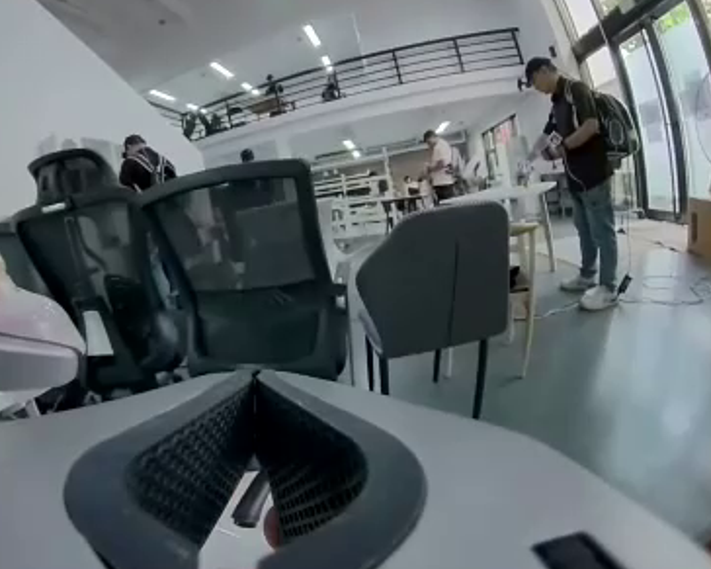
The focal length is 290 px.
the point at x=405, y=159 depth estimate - 5558mm
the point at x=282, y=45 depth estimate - 4483mm
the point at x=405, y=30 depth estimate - 4459mm
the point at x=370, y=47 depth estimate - 4645mm
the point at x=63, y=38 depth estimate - 1203mm
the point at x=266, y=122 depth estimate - 4663mm
